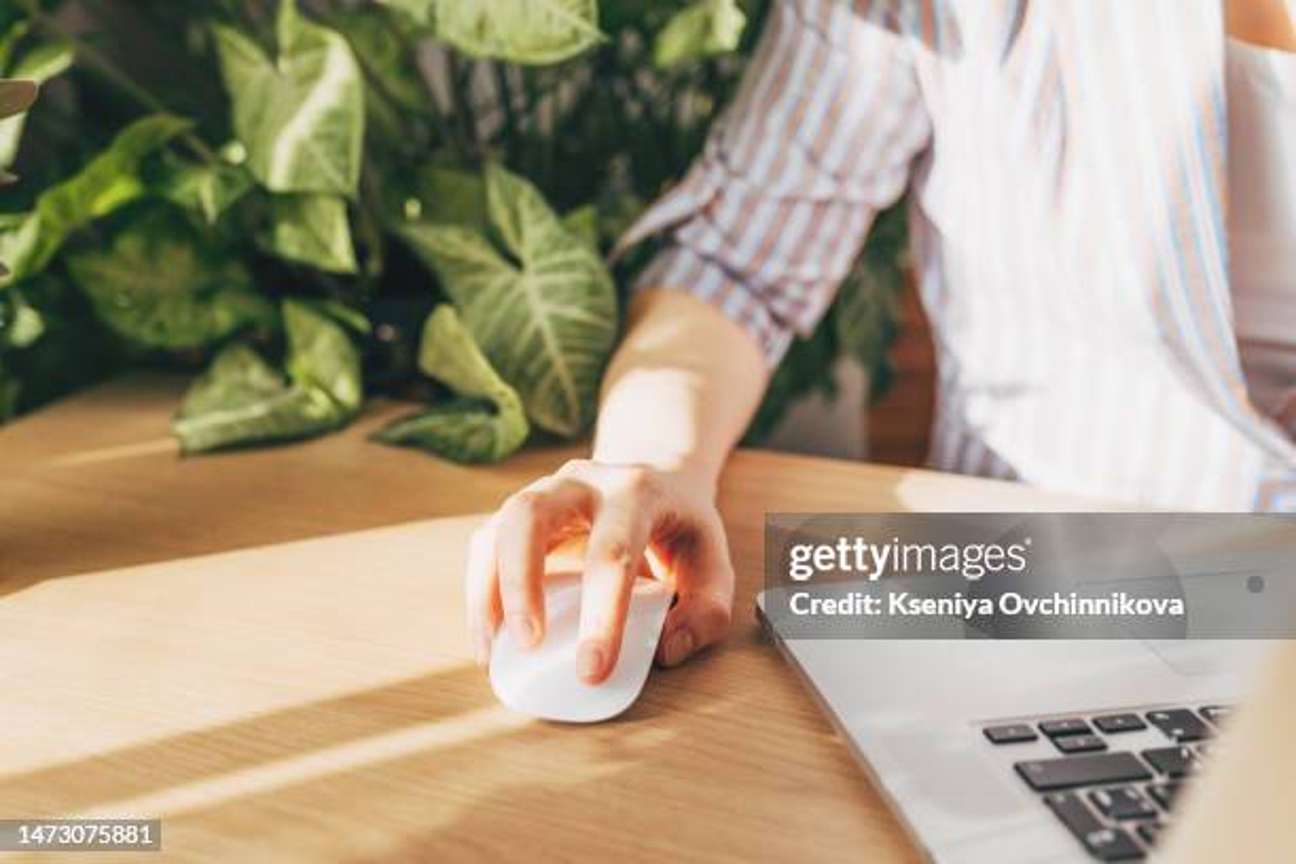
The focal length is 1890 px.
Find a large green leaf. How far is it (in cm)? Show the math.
Position in the image: (530, 299)
Opposite edges: (488, 166), (589, 418)
Span in the image = √((589 - 488)² + (418 - 166)²) = 271 px
Real span ≈ 12.3 cm
Distance from the camera = focal length · real span / span in the image = 1890 · 12.3 / 271 = 85.8 cm
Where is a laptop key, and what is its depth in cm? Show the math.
Position in the image: (1081, 771)
Opposite edges: (1019, 774), (1146, 769)
Span in the image = √((1146 - 1019)² + (774 - 769)²) = 127 px
Real span ≈ 3.8 cm
Distance from the camera = focal length · real span / span in the image = 1890 · 3.8 / 127 = 56.6 cm
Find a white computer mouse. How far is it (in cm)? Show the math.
Position in the image: (558, 657)
Opposite edges: (498, 697), (670, 606)
Span in the image = √((670 - 498)² + (697 - 606)²) = 195 px
Real span ≈ 6.5 cm
Distance from the camera = focal length · real span / span in the image = 1890 · 6.5 / 195 = 63.0 cm
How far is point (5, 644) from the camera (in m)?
0.67
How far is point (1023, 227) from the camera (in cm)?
84.8
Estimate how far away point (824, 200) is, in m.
0.88
